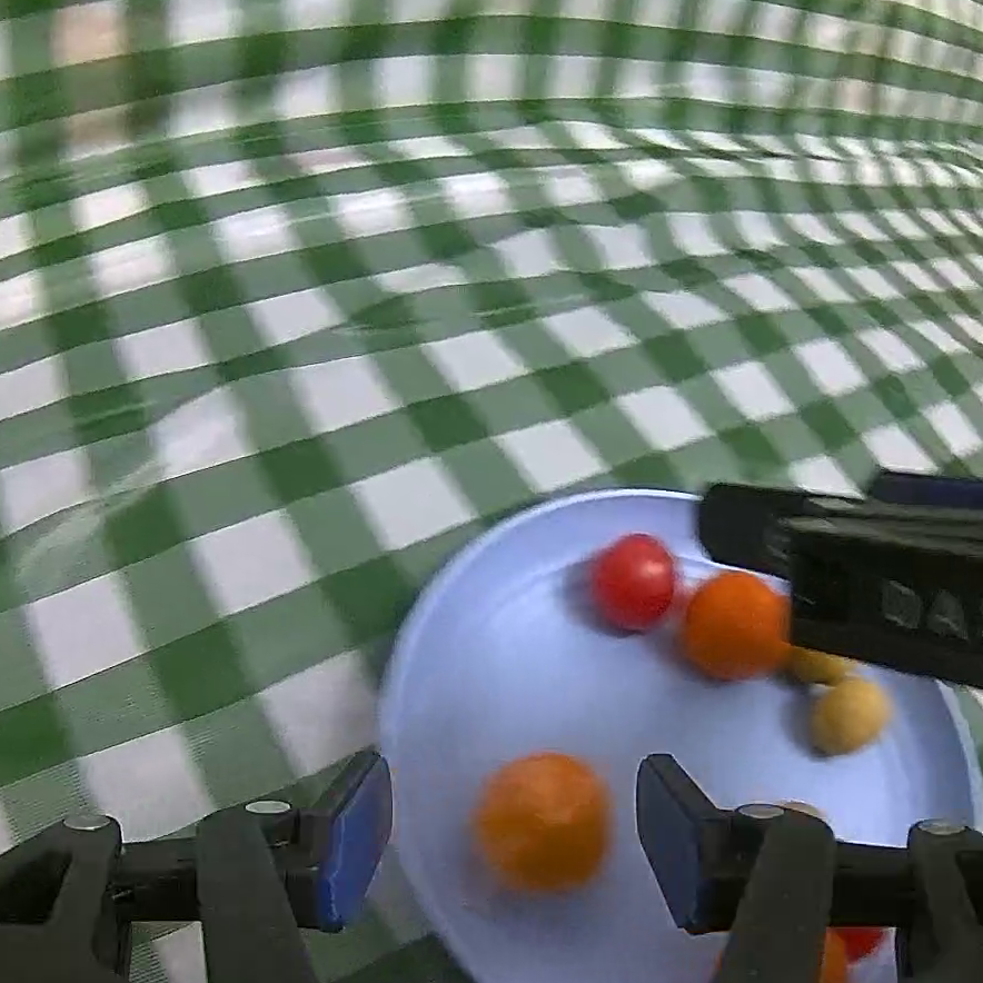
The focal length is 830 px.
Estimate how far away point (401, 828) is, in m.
0.196
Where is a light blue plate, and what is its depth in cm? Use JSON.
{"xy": [500, 671], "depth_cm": 25.6}
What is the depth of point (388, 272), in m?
0.361
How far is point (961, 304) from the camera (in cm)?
50.9
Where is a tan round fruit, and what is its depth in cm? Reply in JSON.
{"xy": [853, 711], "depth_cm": 25.7}
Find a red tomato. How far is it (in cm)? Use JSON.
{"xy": [631, 575], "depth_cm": 26.4}
